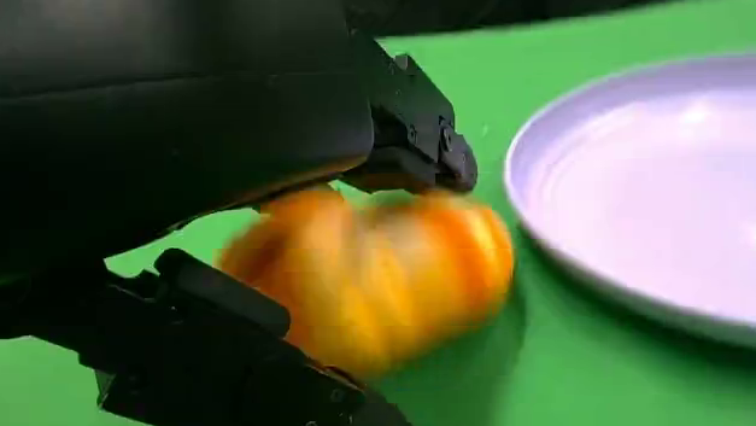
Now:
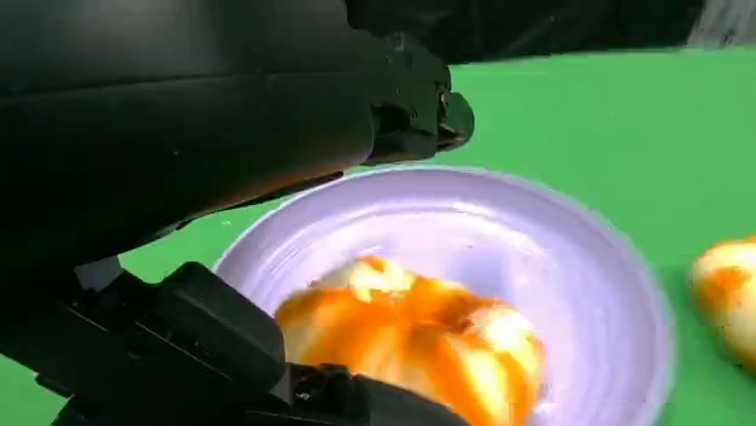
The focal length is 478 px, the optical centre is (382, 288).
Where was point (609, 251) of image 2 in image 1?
out of view
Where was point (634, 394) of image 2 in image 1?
out of view
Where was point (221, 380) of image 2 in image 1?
on the gripper
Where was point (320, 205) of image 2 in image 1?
[611, 94]
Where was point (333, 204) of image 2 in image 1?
[624, 95]
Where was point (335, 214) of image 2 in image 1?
[626, 105]
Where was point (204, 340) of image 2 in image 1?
on the gripper
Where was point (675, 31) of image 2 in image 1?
out of view
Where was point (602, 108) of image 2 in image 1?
out of view
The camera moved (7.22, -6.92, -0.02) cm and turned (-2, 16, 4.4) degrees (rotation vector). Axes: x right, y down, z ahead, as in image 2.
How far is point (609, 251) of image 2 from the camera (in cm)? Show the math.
Same point in image 1: out of view, so can't triangulate
Depth ~ 22.0 cm
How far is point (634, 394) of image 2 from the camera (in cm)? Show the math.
Same point in image 1: out of view, so can't triangulate
Depth ~ 16.8 cm
